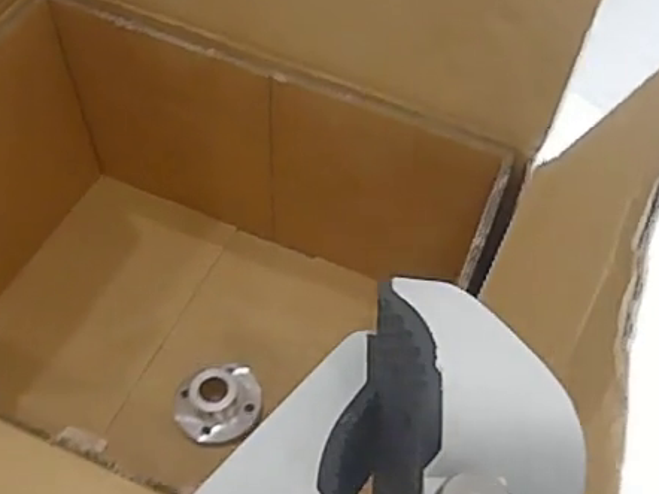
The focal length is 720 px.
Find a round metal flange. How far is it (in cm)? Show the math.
Pixel: (216, 406)
Edges: (175, 410), (261, 399)
Size in pixels = sqrt((261 - 175)**2 + (410 - 399)**2) = 87 px
True size ~ 5.4 cm
Distance = focal length * true size / size in pixels = 720 * 5.4 / 87 = 44.7 cm
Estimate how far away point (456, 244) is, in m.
0.459
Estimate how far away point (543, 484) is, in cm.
9.6
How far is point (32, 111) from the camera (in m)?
0.438
